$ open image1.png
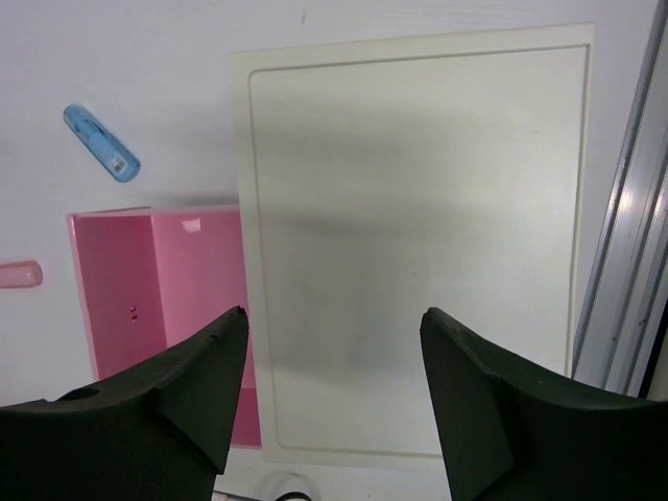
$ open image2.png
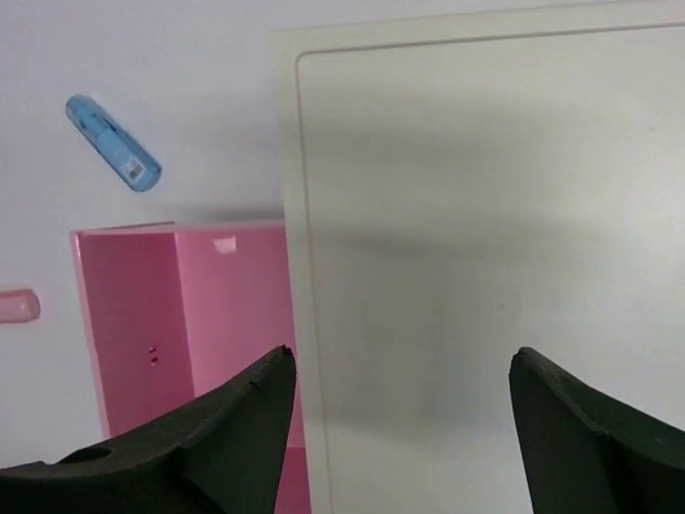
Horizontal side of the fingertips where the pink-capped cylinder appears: left
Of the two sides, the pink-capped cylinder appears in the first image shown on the left.
